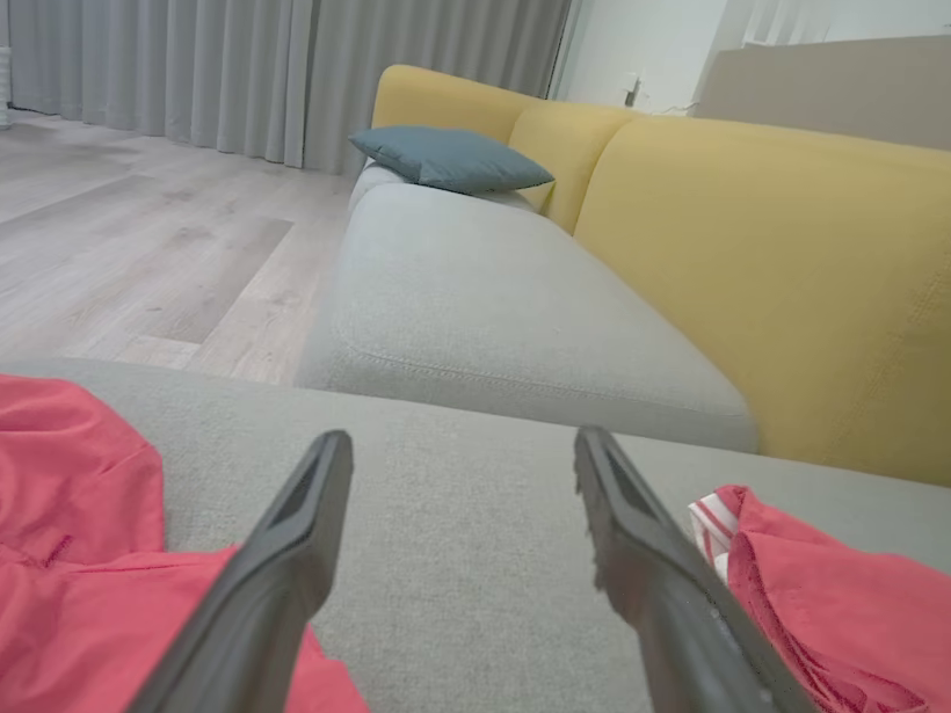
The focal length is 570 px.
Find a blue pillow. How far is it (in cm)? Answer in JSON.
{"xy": [451, 159], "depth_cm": 160.9}
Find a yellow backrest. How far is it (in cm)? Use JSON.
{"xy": [894, 281], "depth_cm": 60.0}
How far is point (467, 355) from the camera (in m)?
0.626
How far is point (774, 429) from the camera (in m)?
0.729
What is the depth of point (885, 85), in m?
1.018
